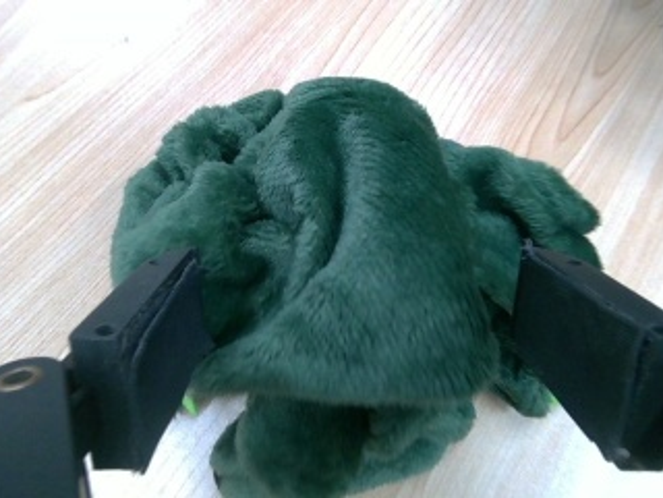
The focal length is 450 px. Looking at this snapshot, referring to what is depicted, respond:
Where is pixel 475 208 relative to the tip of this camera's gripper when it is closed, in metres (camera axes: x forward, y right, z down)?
(0.031, 0.041, -0.020)

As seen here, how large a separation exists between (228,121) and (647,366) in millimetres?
129

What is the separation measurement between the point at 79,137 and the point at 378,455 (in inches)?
7.49

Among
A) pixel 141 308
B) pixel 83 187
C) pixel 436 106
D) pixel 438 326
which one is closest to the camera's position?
pixel 141 308

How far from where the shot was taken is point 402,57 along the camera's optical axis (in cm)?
23.9

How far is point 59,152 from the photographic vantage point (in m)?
0.20

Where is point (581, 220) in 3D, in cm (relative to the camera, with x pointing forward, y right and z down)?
(14.0, 7.6, -0.9)

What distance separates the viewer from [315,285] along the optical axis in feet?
0.31

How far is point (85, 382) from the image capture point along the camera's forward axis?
64 millimetres

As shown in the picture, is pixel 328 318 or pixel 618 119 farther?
pixel 618 119

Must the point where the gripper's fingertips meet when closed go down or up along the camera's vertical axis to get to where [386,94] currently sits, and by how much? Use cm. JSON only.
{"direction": "up", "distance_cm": 4.9}

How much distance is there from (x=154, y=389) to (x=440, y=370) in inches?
2.12

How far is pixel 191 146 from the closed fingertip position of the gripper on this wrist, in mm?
64

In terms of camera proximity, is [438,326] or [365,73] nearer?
[438,326]

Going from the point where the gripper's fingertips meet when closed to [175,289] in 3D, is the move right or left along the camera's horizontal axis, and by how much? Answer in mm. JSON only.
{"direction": "left", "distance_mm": 32}

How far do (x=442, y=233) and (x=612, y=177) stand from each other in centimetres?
17.6

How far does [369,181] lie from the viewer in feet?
0.33

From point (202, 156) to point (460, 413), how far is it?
0.12 meters

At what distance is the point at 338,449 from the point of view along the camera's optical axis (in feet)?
0.38

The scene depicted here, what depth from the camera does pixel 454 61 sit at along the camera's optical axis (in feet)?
0.79

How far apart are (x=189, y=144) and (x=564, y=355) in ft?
0.37

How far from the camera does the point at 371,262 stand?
0.304 ft

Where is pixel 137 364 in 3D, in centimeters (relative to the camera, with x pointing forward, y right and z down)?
(6.7, -2.9, 1.7)

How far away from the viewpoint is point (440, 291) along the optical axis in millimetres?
92

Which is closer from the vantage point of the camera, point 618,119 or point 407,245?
point 407,245

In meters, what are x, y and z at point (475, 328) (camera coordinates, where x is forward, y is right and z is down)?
(0.093, 0.029, 0.016)

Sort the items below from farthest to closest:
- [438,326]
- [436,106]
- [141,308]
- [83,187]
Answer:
[436,106]
[83,187]
[438,326]
[141,308]
